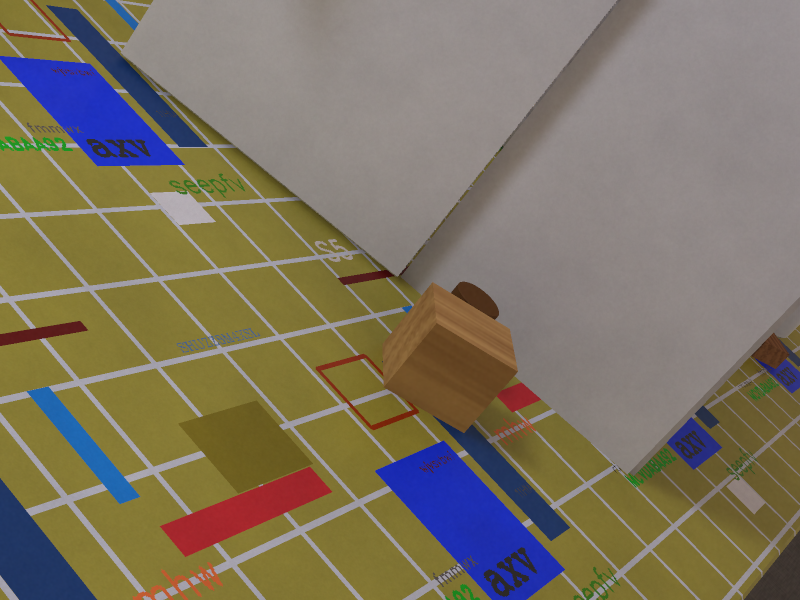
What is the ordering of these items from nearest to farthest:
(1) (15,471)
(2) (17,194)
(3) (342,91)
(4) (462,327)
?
1. (1) (15,471)
2. (2) (17,194)
3. (4) (462,327)
4. (3) (342,91)

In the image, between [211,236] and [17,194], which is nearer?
[17,194]

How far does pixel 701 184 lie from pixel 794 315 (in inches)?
17.40

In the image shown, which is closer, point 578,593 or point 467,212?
point 578,593

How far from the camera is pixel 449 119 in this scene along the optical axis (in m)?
0.65

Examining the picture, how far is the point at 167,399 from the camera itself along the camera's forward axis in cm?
47.9

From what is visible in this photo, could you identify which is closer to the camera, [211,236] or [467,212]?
[211,236]

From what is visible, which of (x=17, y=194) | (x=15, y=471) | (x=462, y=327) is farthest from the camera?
(x=462, y=327)

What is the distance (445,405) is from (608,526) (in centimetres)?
10.2

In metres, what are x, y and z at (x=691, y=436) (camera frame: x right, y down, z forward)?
(0.173, 0.081, 0.776)

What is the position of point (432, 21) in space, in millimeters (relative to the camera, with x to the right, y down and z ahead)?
(16, -136, 638)

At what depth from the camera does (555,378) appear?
0.68 meters

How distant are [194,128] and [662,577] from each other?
324 millimetres

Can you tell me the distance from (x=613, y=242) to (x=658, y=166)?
0.145 ft

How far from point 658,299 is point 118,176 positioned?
26.9 centimetres

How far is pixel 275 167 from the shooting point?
2.237ft

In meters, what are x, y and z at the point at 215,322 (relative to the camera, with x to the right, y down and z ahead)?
(-0.076, 0.009, 0.541)

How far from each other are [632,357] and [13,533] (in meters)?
0.37

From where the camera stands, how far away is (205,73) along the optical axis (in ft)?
2.22

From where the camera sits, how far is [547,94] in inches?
25.35

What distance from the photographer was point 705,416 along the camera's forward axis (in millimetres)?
817

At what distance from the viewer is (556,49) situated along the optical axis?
62.6 centimetres

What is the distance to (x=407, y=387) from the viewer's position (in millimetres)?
588
